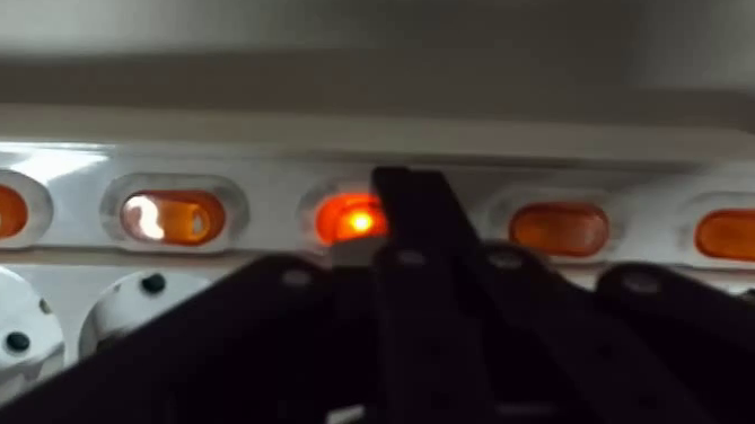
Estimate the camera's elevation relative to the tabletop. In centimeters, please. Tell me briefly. The camera is at 19.9 centimeters.
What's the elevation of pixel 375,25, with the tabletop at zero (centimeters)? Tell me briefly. It's 0.0 centimeters up.
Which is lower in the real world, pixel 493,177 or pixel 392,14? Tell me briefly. It's pixel 392,14.
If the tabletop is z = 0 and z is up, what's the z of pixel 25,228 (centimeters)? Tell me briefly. Its height is 3.4 centimeters.
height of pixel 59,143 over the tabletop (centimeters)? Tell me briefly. Its height is 3.5 centimeters.
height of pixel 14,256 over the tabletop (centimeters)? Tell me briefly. Its height is 3.3 centimeters.
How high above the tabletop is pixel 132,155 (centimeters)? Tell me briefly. Its height is 3.5 centimeters.
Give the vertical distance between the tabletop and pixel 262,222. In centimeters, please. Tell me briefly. It's 3.4 centimeters up.
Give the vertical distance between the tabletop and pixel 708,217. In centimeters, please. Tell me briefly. Its height is 3.6 centimeters.
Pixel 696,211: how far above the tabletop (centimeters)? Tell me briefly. It's 3.6 centimeters up.
